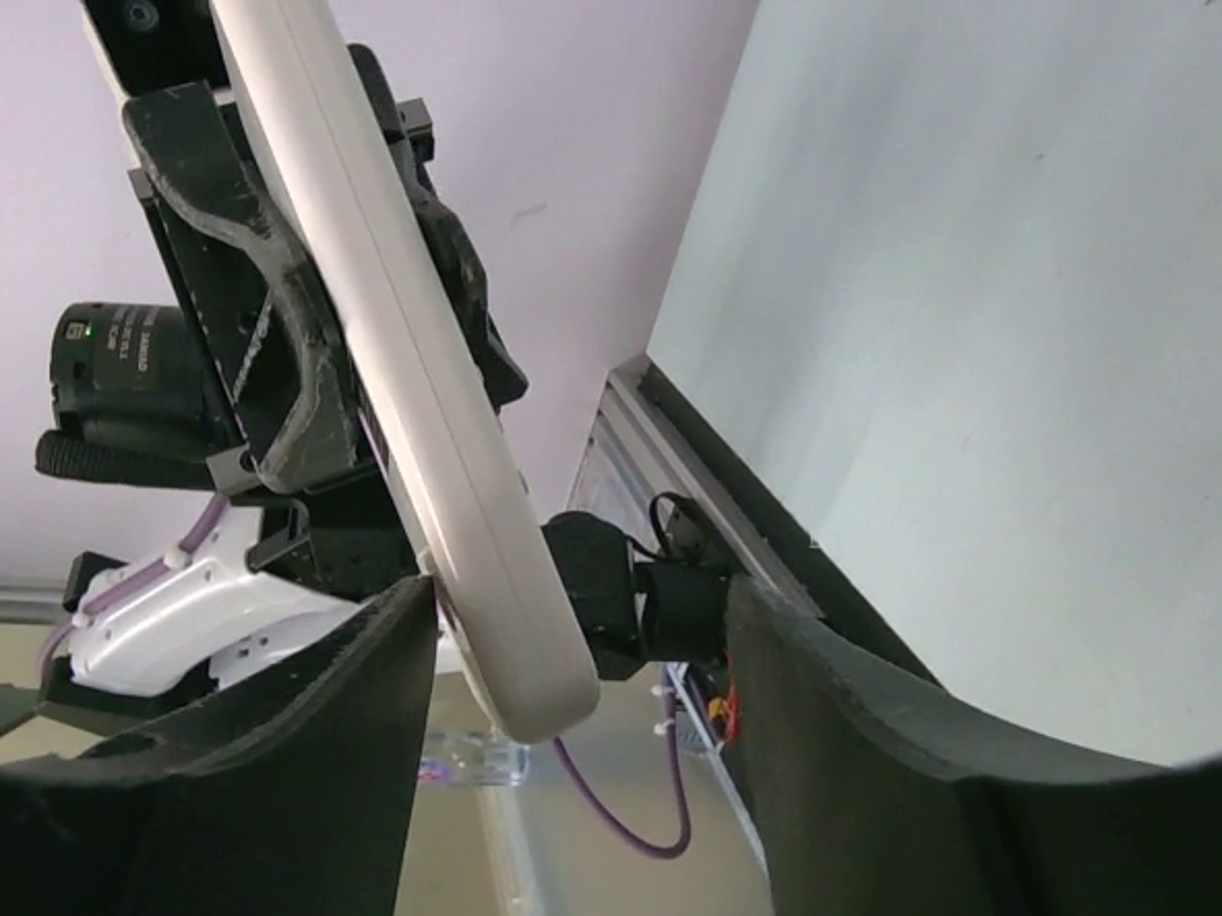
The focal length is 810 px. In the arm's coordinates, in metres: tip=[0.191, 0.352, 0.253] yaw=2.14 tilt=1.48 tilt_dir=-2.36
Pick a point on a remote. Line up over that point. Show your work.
Remote: at (424, 414)
Going straight down, the gripper lands: right of the image
Gap right in the image ≈ 0.028 m, after correcting for the viewing angle (in raw pixels, the point is left of the landing spot)
Gap up in the image ≈ 0.016 m
Image right, in the arm's axes = (cos(yaw), sin(yaw)) = (cos(2.14), sin(2.14)) = (-0.539, 0.842)
Image up, in the arm's axes = (-sin(yaw), cos(yaw)) = (-0.842, -0.539)
Move = gap right × image right + gap up × image up = 0.028 × (-0.539, 0.842) + 0.016 × (-0.842, -0.539) = (-0.029, 0.015) m
Goal = tip + move = (0.191, 0.352) + (-0.029, 0.015) = (0.162, 0.367) m
Distance to move = √((-0.029)² + 0.015²) = 0.033 m
Lined up before the move (within 0.02 m)? 0.033 ≥ 0.02, so no
